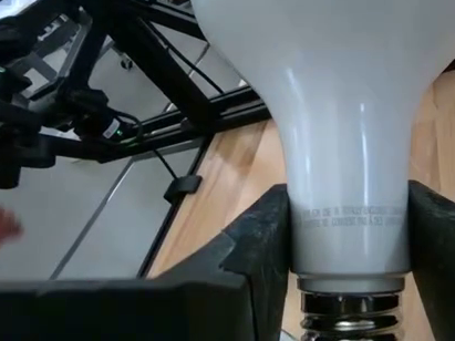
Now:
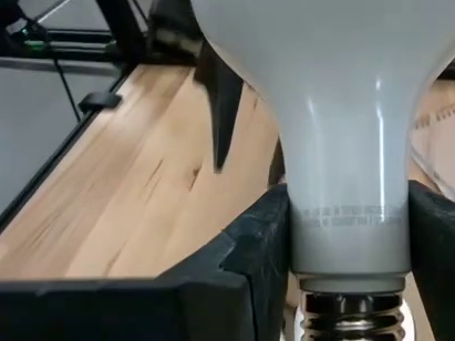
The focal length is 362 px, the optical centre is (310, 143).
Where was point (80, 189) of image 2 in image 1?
hidden
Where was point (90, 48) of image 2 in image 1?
[172, 130]
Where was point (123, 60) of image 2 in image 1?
[200, 134]
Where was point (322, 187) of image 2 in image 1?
moved
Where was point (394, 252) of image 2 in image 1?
moved
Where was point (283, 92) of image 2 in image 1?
moved
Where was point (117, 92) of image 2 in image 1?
[198, 172]
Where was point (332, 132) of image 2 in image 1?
moved
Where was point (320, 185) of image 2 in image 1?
moved
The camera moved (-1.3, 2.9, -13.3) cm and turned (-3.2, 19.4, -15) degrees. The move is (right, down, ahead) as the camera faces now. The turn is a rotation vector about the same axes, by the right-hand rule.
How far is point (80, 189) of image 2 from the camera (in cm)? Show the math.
Same point in image 1: hidden, so can't triangulate
Estimated depth ≈ 42.3 cm
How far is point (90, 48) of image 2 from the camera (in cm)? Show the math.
Same point in image 1: (172, 130)
Lens distortion: small
Without the rotation = (172, 130) rotated by (3.2, -19.4, 15) degrees = (17, 43)
Parallax in x = 17 − 90 = -73 px
Pixels from centre = 17 − 310 = -293 px
Depth = (focal length × move right − pixels from centre × move ahead) / parallax = (362 × (-1.3) − (-293) × (-13.3)) / (-73) = (-470.6 − 3896.9) / (-73) = -4367.5 / (-73) = 59.8 cm
